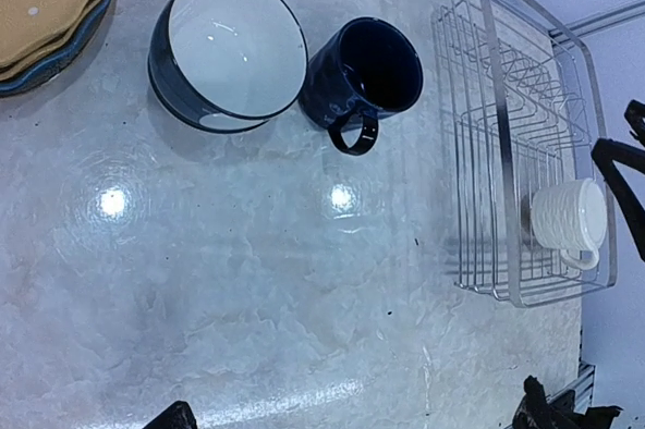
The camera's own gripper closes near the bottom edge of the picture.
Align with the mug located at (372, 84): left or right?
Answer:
right
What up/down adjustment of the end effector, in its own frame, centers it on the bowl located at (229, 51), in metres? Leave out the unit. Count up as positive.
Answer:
0.096
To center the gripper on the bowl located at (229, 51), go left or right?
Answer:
left
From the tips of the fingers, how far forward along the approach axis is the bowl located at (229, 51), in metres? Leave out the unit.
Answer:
0.236
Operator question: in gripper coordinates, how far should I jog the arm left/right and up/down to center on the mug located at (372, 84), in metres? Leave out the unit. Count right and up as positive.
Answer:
[0.022, 0.060]
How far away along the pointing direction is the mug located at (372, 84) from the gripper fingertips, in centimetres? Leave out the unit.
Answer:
32.9
